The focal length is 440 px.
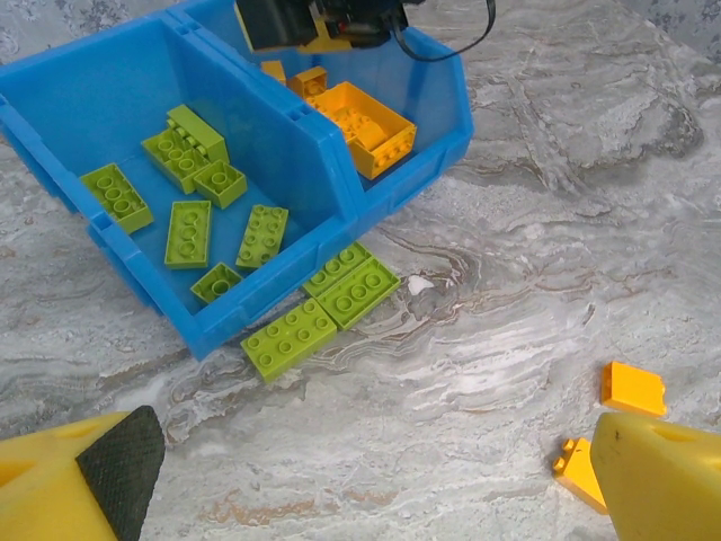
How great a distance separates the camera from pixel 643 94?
0.56 m

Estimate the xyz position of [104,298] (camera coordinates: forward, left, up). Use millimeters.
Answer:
(345, 206, -21)

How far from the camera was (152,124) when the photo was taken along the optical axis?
41.2 cm

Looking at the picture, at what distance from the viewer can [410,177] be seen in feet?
1.22

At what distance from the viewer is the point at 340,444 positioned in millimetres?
304

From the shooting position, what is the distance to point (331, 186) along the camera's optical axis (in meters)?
0.32

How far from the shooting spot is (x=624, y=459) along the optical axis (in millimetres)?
81

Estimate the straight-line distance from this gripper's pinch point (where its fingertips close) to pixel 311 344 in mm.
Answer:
233

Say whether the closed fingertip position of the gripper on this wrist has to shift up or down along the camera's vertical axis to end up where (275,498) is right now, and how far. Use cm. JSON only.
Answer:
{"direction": "down", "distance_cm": 11.1}

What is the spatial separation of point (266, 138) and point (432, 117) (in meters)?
0.16

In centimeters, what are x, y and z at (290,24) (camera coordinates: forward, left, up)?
(29.9, 5.2, 16.8)

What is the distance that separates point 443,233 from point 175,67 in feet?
0.92

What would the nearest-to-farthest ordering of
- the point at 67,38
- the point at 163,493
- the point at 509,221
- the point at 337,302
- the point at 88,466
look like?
the point at 88,466 → the point at 163,493 → the point at 337,302 → the point at 509,221 → the point at 67,38

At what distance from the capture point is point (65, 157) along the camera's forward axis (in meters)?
0.37

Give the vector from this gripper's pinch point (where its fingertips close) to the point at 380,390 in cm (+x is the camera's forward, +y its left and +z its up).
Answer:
(23.3, -0.9, -5.3)

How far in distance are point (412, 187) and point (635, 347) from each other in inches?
9.06

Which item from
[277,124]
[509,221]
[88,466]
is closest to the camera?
[88,466]

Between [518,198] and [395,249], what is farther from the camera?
[518,198]

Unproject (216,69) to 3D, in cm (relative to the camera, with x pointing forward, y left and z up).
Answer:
(33.9, 11.5, 15.6)

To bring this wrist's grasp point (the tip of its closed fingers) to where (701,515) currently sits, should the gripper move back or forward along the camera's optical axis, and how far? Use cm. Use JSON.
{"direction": "back", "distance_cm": 3.0}

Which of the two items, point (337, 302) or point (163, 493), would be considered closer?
point (163, 493)

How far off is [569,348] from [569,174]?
205mm

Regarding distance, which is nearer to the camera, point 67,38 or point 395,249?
point 395,249

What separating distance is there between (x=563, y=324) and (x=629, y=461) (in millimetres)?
314

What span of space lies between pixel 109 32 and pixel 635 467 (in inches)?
16.87

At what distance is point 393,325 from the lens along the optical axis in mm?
356

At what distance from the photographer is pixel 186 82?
39.0 centimetres
